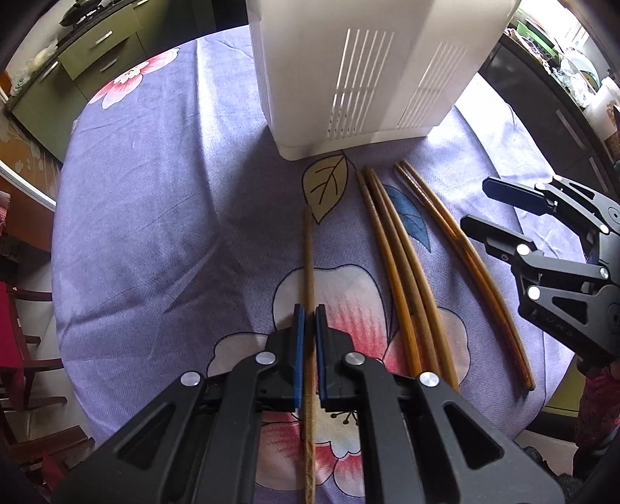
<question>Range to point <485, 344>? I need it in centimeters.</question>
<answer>12.7 cm</answer>
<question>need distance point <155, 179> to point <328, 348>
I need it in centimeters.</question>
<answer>16.3 cm</answer>
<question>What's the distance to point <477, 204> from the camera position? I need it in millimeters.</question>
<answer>154 mm</answer>
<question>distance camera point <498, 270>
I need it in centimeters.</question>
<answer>14.1 cm</answer>
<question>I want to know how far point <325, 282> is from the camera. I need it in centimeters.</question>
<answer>13.3 cm</answer>
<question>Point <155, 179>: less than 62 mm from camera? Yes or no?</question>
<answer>No</answer>
